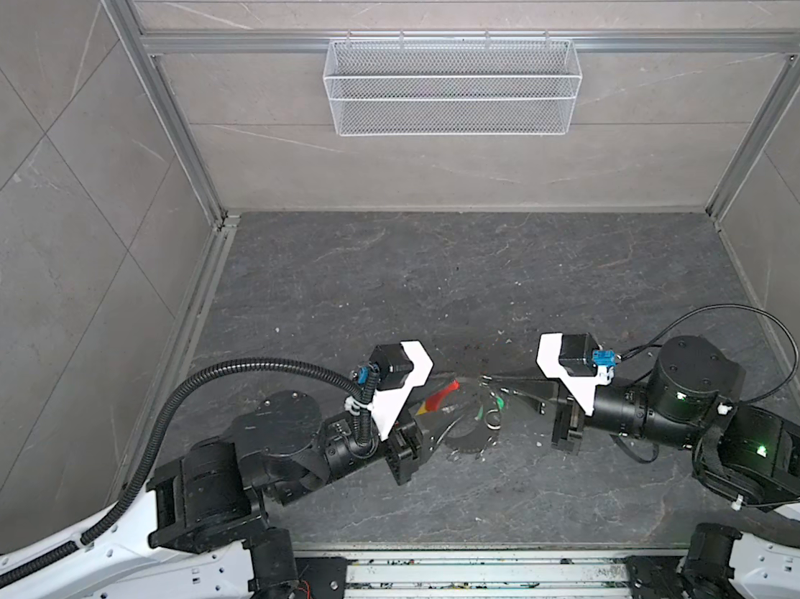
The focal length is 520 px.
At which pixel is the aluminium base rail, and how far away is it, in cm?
(379, 582), 76.5 cm
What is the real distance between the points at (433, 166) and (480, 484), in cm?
66.1
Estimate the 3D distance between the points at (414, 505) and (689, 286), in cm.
71.2
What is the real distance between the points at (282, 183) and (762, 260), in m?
1.065
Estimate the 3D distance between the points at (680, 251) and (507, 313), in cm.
43.1
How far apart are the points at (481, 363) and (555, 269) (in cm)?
28.0
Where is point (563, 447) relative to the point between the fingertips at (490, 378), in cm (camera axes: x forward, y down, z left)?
-3.6, 6.0, -7.0
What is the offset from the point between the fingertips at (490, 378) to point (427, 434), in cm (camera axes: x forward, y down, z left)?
-7.6, 3.4, 6.6
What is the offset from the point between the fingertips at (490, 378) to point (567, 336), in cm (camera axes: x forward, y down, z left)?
-9.6, -6.0, -6.0
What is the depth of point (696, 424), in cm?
48.7
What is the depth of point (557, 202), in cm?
126.1
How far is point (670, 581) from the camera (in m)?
0.749
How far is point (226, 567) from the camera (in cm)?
62.0
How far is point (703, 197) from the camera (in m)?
1.250
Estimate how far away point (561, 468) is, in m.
0.856
